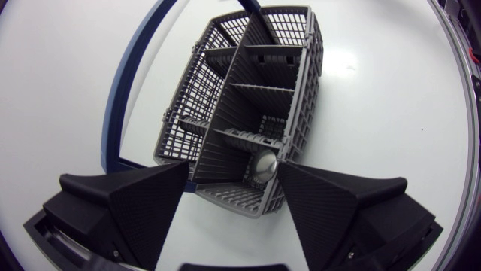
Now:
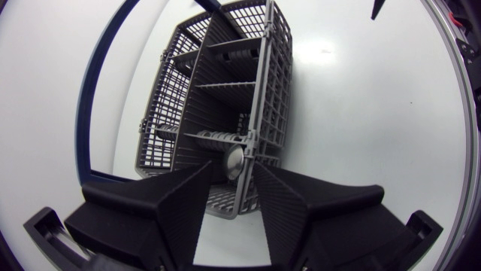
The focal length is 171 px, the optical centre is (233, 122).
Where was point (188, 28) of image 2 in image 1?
[222, 23]
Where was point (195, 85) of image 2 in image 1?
[230, 83]
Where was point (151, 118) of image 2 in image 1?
[176, 108]
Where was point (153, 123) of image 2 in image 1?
[178, 114]
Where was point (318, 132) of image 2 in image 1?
[335, 144]
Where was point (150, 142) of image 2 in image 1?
[172, 132]
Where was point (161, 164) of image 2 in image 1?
[179, 155]
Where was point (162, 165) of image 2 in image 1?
[180, 157]
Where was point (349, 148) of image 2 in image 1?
[361, 163]
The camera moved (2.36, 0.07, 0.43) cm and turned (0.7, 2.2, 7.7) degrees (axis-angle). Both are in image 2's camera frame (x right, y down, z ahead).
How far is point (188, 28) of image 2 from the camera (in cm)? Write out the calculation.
Match in image 1: (222, 23)
Lens distortion: too large to triangulate
Depth ≈ 22.7 cm
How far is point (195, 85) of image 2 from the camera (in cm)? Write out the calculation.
Match in image 1: (230, 83)
Lens distortion: small
Without the rotation = (230, 83) rotated by (-0.7, -2.2, -7.7) degrees = (218, 86)
Parallax in x = 218 − 195 = 23 px
Pixels from centre = 218 − 233 = -15 px
Depth = (focal length × move right − pixels from centre × move ahead) ÷ parallax = (171 × 2.36 − (-15) × 0.43) ÷ 23 = (403.56 − (-6.45)) ÷ 23 = 410.01 ÷ 23 = 17.8 cm
